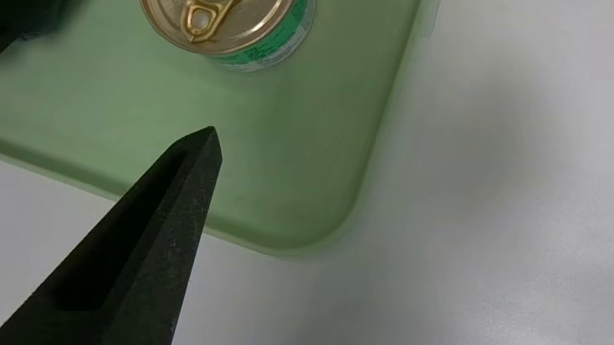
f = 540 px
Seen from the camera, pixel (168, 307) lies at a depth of 9.6 centimetres.
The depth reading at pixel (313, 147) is 23.9 centimetres.
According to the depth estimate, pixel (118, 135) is 26.1 centimetres from the camera.
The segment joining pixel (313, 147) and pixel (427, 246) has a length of 6.5 centimetres.
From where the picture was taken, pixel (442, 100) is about 22.8 centimetres away.
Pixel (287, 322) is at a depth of 23.7 centimetres.
